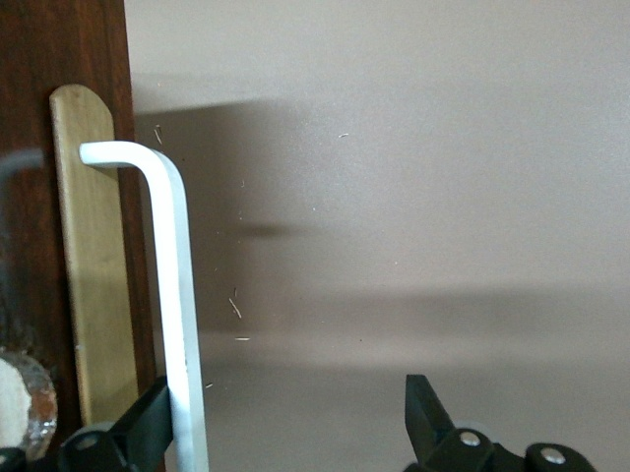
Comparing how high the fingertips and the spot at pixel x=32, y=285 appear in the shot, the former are lower.
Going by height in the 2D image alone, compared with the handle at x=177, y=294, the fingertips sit lower.
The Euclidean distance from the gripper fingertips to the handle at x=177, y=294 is 2.6in.
